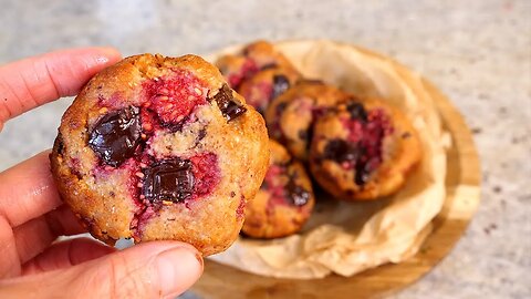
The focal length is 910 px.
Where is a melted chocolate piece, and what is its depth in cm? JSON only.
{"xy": [116, 135], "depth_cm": 29.5}
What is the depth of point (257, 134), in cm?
30.6
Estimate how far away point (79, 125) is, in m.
0.30
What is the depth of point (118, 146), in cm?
29.5
